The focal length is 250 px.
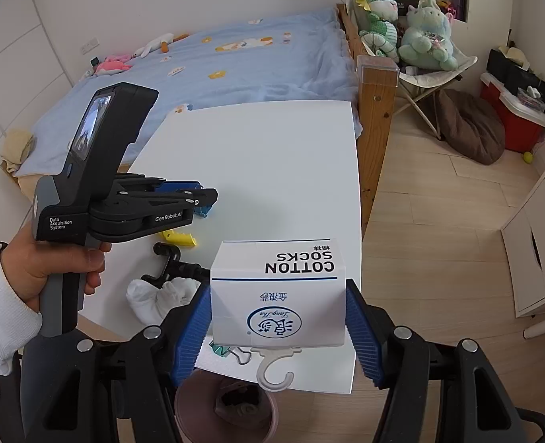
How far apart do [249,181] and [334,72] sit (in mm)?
360

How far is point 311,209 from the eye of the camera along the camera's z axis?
9.54 inches

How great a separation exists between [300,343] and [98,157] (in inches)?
6.04

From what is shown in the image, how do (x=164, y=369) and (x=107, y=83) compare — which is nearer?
(x=164, y=369)

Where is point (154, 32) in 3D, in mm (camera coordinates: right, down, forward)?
(-824, -1315, 1172)

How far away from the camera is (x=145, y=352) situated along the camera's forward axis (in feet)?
0.204

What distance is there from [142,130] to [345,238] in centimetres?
58.1

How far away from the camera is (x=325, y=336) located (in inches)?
4.20

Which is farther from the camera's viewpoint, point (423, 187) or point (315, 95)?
point (423, 187)

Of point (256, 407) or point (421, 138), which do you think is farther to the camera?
point (421, 138)

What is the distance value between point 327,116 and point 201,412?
2.150 feet

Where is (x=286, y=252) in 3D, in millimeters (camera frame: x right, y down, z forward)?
(7, 16, 123)

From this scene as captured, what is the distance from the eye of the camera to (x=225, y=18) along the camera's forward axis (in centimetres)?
108.5

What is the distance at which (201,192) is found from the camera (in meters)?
0.229

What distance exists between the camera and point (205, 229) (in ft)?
0.825

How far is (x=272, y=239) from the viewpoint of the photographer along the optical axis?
0.231m

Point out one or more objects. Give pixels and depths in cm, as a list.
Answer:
- white cardboard box (278,293): 10.9 cm
- white plastic hook (263,372): 12.8 cm
- round pinkish bin (228,416): 47.0 cm
- small patterned binder clip (238,352): 17.7 cm

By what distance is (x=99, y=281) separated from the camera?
165 millimetres
